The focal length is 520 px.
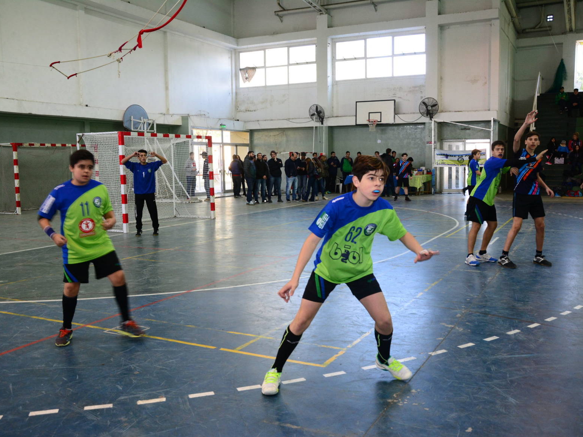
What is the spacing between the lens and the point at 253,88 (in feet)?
95.3

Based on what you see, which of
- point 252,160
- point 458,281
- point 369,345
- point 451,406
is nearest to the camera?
point 451,406

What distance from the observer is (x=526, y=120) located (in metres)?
7.17

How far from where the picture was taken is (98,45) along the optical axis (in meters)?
20.9

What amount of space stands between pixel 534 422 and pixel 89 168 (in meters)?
4.07

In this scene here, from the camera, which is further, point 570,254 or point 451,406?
point 570,254

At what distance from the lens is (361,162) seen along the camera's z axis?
3525 millimetres

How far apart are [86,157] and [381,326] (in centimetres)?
303

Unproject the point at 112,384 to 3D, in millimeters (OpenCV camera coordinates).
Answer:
(-1304, 1212, 3828)

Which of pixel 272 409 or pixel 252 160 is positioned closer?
pixel 272 409

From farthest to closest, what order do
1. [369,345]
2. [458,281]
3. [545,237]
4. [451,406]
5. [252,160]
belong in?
1. [252,160]
2. [545,237]
3. [458,281]
4. [369,345]
5. [451,406]

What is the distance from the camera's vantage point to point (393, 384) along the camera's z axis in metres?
3.74

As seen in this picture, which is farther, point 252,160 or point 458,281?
point 252,160

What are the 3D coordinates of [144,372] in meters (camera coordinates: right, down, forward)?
(-1.13, 1.19, 4.04)

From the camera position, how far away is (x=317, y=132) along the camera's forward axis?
2781 cm

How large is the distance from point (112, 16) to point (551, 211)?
59.7 feet

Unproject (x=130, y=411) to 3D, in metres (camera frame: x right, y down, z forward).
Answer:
(-1.04, 1.25, 3.39)

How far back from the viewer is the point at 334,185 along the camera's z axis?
27079 millimetres

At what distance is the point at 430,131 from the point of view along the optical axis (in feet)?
82.5

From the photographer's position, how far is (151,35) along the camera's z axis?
2328 centimetres

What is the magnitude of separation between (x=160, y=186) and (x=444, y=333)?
14218 mm

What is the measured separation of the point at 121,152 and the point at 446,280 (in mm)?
8546

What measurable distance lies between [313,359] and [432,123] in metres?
21.9
